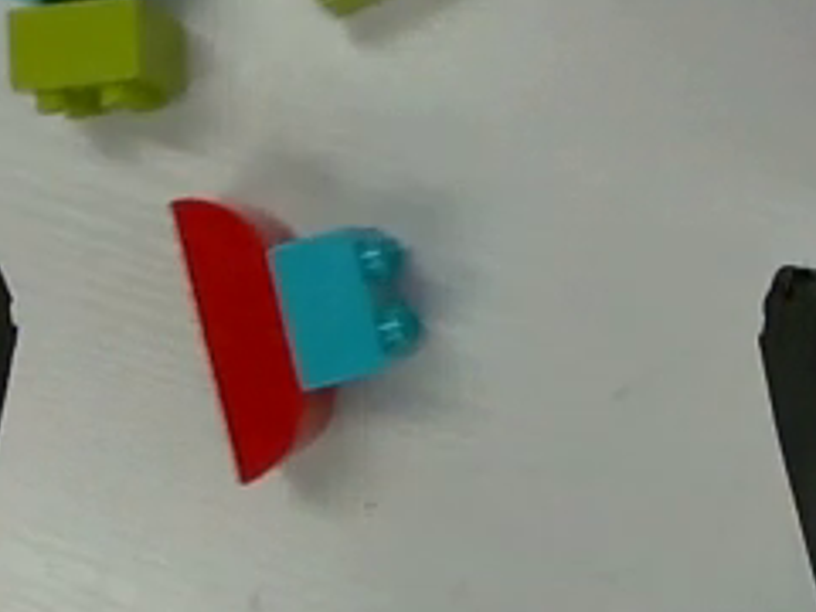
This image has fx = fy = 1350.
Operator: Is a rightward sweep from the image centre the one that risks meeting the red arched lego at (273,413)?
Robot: no
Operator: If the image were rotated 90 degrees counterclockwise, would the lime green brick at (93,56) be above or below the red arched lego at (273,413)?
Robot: below
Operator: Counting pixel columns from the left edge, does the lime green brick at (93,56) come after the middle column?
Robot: no
